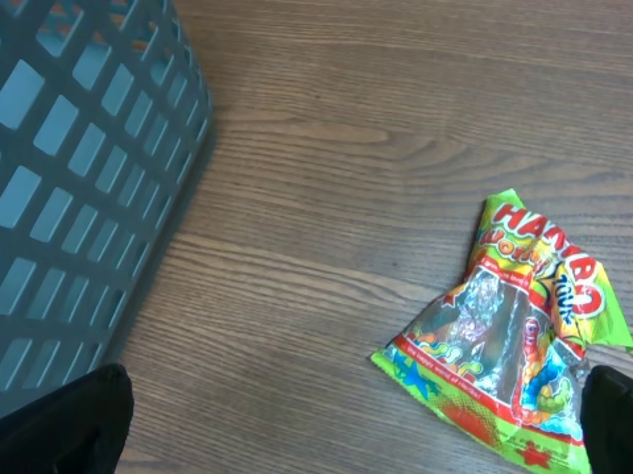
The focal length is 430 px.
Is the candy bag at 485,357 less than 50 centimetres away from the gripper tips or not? yes
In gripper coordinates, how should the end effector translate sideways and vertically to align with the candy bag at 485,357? right by 8.4 centimetres, down by 11.1 centimetres
